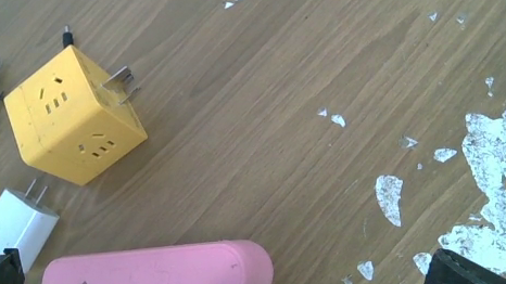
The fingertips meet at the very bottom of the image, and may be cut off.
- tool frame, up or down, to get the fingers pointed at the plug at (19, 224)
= down
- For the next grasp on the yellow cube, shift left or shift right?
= left
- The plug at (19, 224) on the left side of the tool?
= yes
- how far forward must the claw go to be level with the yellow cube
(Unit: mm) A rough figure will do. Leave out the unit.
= 155
